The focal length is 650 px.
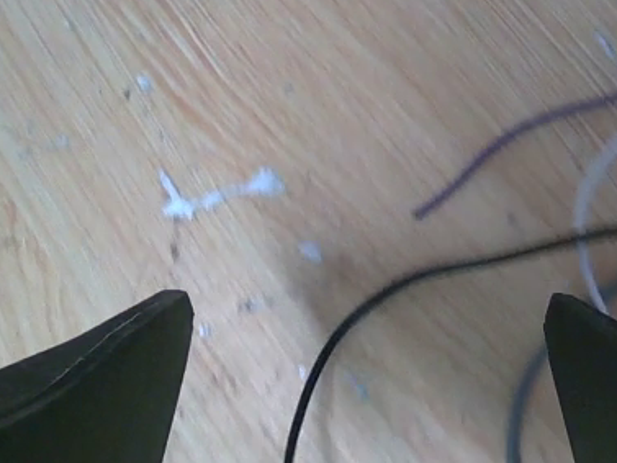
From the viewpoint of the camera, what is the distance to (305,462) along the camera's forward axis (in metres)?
0.180

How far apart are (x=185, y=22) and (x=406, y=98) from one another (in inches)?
2.89

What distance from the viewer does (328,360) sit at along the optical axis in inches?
7.02

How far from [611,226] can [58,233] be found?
16.6 centimetres

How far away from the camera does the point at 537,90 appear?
158 mm

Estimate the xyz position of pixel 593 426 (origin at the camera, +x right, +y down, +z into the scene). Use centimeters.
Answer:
(5.3, 3.6, 11.4)

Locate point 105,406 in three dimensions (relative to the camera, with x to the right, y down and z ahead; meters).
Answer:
(-0.033, 0.029, 0.110)

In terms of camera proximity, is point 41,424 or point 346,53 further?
point 346,53

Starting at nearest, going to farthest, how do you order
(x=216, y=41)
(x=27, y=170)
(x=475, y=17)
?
(x=475, y=17) < (x=216, y=41) < (x=27, y=170)

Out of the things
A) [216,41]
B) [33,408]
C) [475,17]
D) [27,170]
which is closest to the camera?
[33,408]

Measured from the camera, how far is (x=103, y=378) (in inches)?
4.29

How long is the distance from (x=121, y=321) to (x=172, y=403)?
0.085 feet

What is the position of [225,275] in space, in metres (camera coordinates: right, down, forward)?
(-0.024, 0.013, 0.191)

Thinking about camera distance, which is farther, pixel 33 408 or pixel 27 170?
pixel 27 170

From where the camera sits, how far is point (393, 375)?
0.561 feet

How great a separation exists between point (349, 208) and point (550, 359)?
0.066 meters

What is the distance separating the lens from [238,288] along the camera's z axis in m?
0.189

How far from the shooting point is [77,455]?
3.98 inches

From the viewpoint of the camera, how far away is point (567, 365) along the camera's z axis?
133 mm

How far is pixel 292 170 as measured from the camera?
18.4cm

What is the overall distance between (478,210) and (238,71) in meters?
0.081

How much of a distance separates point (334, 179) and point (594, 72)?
0.073 meters

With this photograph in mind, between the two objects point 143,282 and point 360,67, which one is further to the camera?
point 143,282
